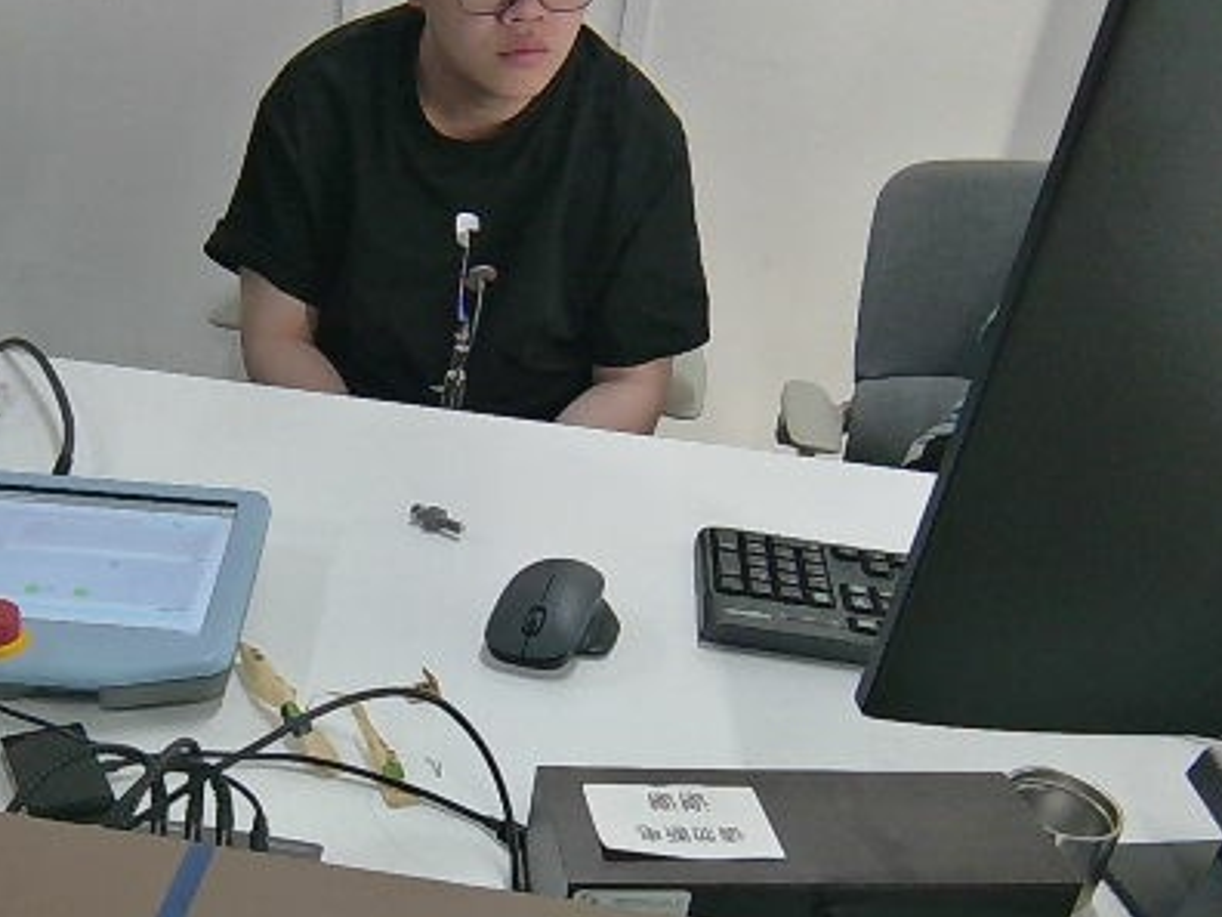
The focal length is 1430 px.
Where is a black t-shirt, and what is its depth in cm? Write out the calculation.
Position in the image: (353, 189)
Edge pixels: (240, 184), (696, 240)
Span in the image = sqrt((696 - 240)^2 + (240 - 184)^2) = 459 px
Real span ≈ 48.9 cm
Distance from the camera = focal length * real span / span in the image = 1430 * 48.9 / 459 = 152.3 cm
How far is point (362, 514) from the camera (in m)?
0.992
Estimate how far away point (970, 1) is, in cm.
207.9
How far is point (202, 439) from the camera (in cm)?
107.3
